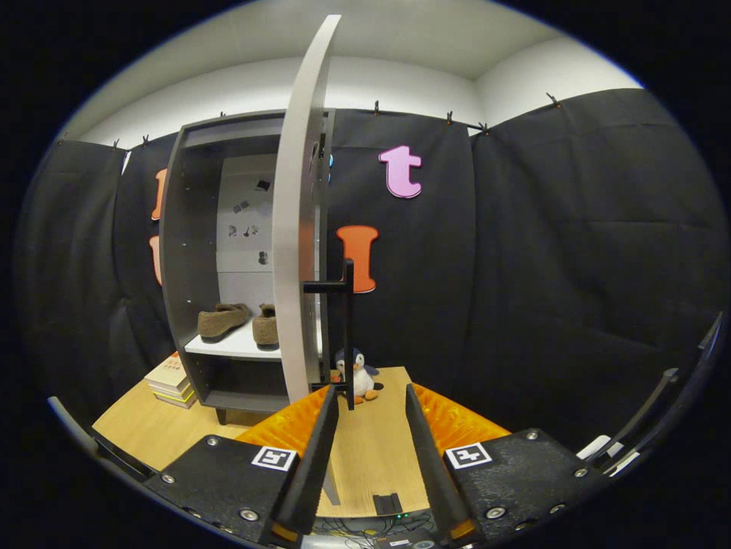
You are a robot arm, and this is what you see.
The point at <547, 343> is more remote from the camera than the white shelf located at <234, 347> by nineteen centimetres.
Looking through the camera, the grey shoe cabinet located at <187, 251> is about fifty-two centimetres away.
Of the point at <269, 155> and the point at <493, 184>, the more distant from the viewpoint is the point at <493, 184>.
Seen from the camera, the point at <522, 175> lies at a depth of seventy-six centimetres.
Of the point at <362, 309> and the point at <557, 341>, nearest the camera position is the point at <557, 341>.
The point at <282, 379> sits sixty-seven centimetres from the camera.
